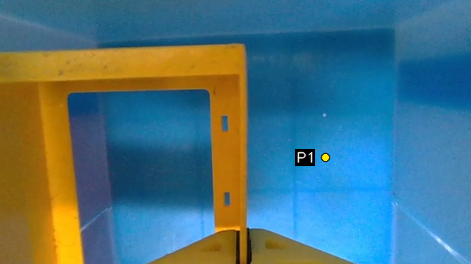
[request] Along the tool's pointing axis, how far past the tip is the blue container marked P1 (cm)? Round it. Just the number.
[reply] 5
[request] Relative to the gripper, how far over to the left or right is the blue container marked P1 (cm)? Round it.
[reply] 4 to the right
